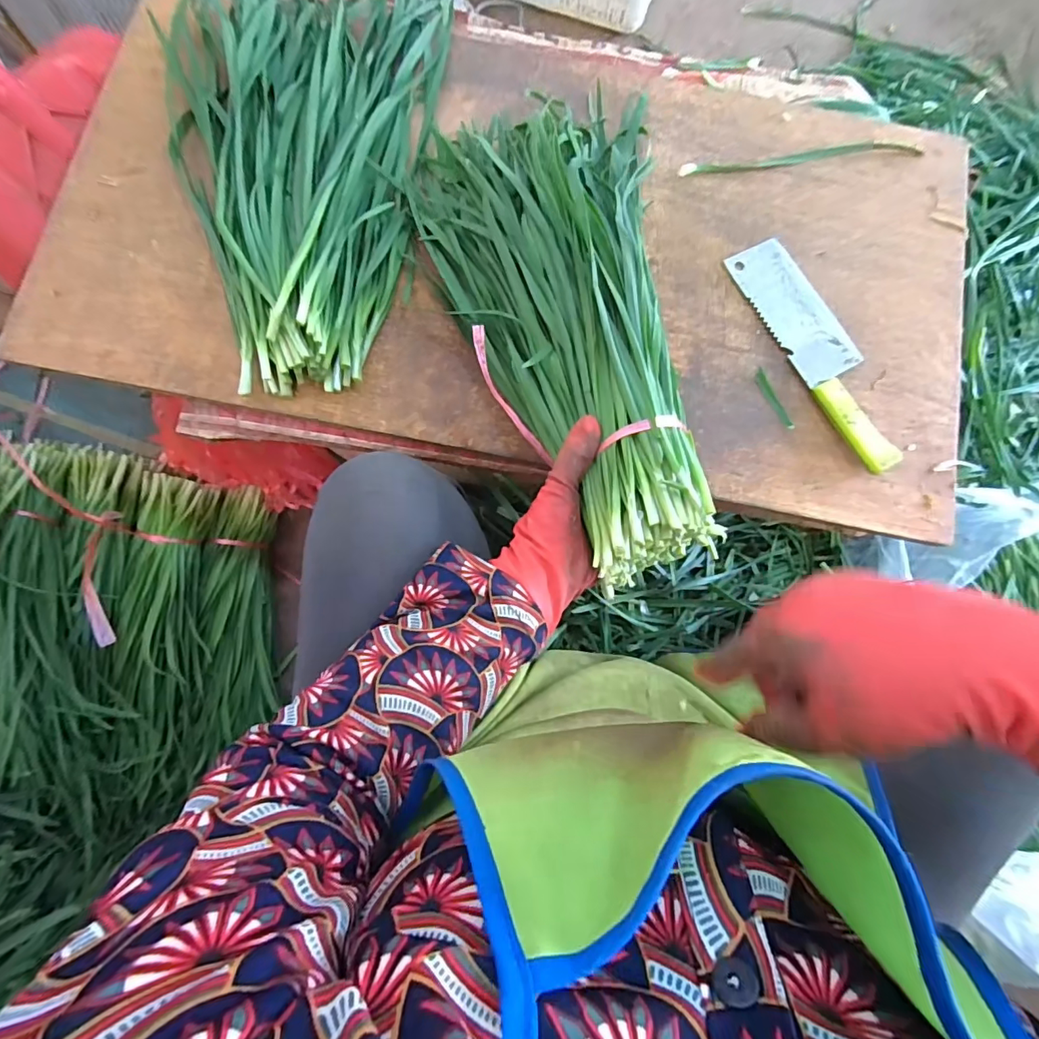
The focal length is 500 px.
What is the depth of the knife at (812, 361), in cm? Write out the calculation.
Edges: (749, 247), (899, 462)
True size across the line of sight ≈ 25.1 cm
Apparent size = √((899 − 749)² + (462 − 247)²) = 262 px
Depth = focal length × true size / apparent size = 500 × 25.1 / 262 = 47.9 cm
